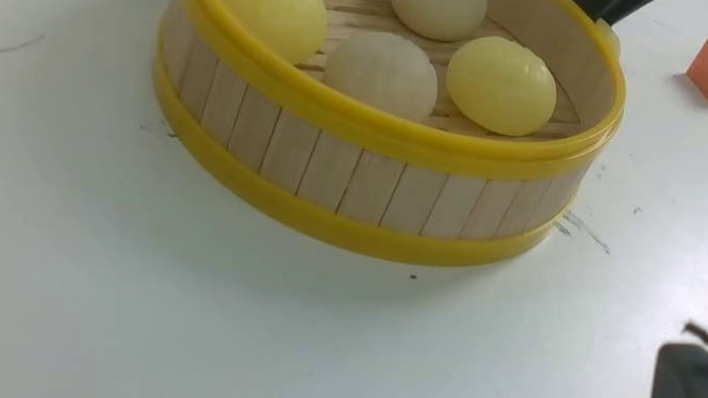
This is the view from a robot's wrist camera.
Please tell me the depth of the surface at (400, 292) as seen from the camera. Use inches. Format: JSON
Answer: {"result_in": 15.5}
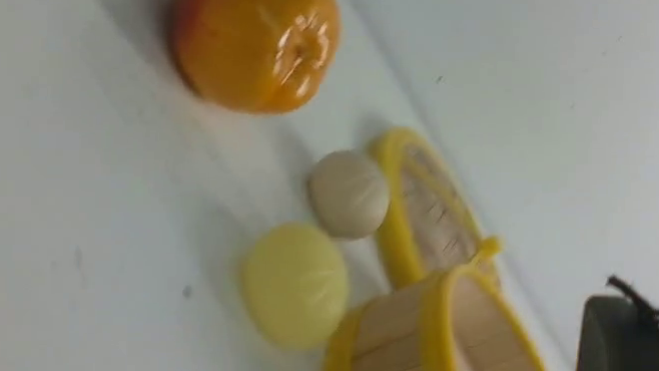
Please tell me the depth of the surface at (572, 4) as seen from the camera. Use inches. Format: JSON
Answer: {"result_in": 29.8}
